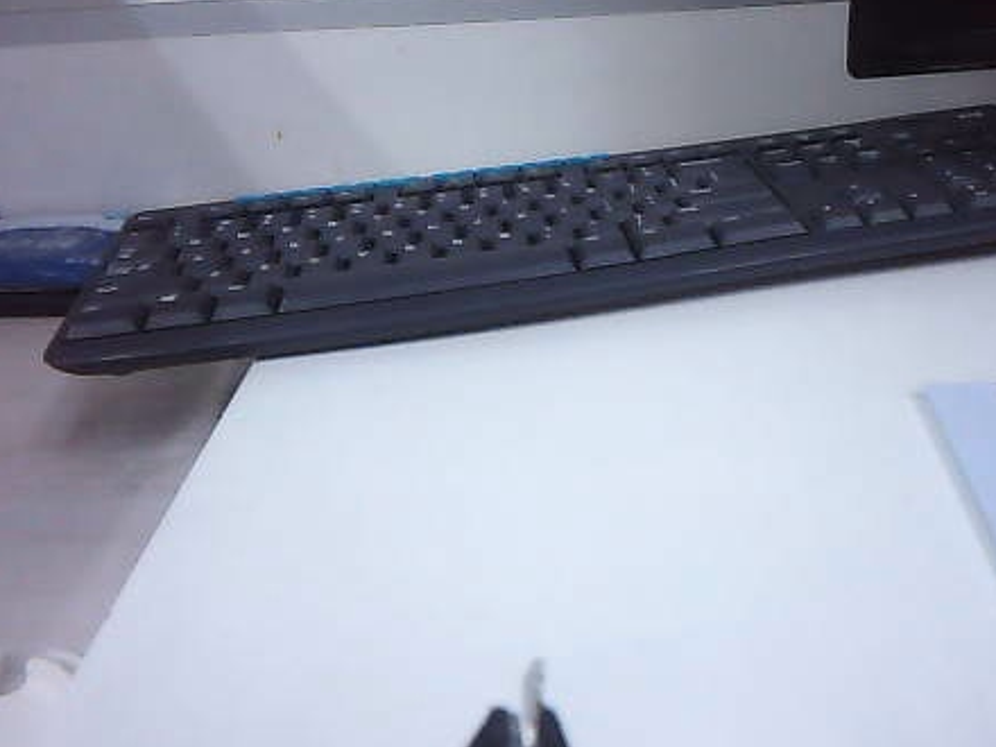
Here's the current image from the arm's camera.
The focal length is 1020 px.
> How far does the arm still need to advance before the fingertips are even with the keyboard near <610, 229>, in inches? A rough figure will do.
about 12 inches
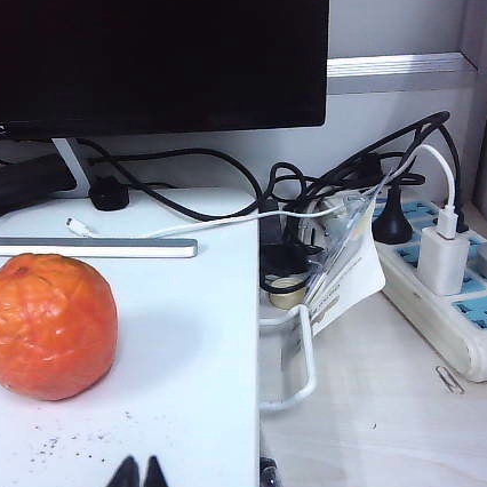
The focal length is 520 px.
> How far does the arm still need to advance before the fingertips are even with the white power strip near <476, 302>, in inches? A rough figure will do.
about 9 inches
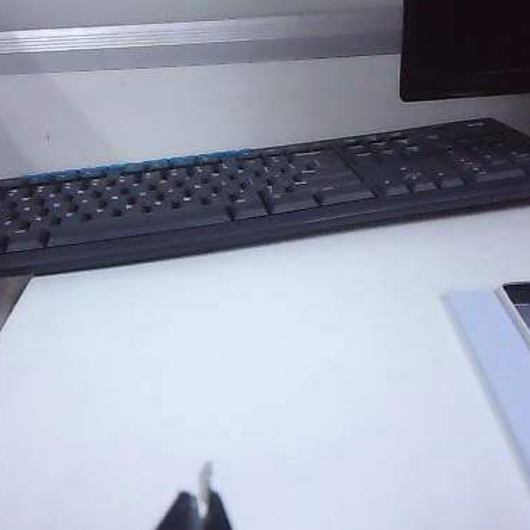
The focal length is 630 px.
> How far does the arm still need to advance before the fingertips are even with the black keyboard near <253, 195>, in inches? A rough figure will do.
about 12 inches
